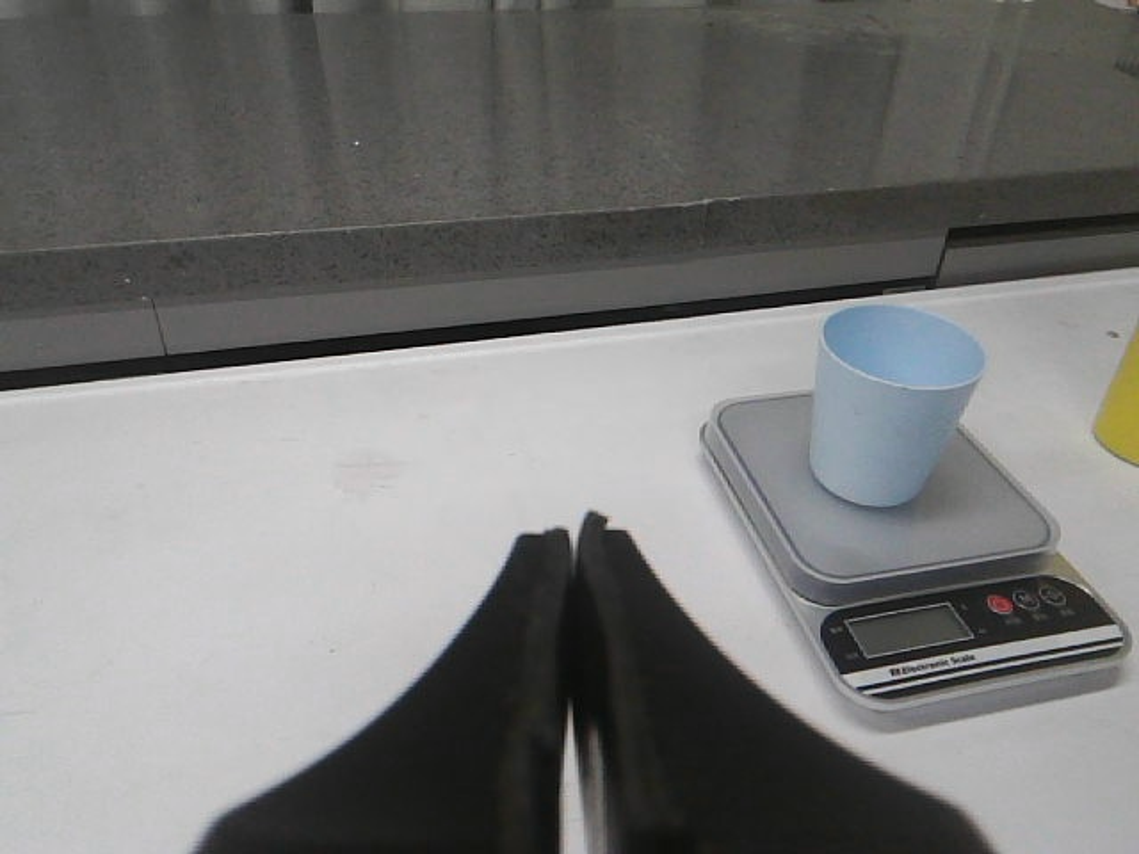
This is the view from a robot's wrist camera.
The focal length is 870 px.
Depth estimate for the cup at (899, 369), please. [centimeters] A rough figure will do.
45 centimeters
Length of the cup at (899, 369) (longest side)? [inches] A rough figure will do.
4 inches
